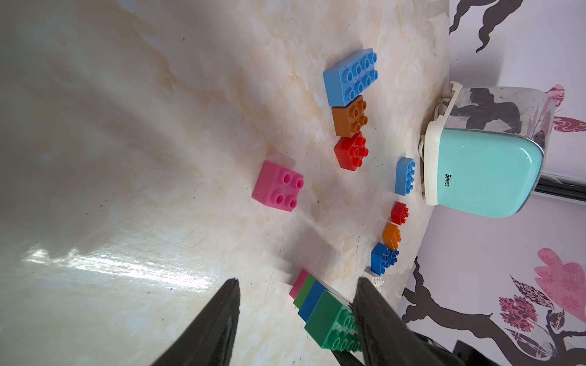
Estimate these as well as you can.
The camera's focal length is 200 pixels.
<question>On the wrist camera, does the arm need to shift up or down to be pointed dead at the pink brick at x=279, y=183? Tell me briefly.</question>
<answer>Up in the wrist-cam view.</answer>
<question>How much more forward travel do the fingers need to be level with the blue brick at x=352, y=74? Tell me briefly.</question>
<answer>About 146 millimetres.</answer>
<question>Compute the distance along the gripper's forward axis from the finger tips to the long green brick at x=330, y=325. Tell me briefly.</question>
<answer>26 millimetres more.</answer>
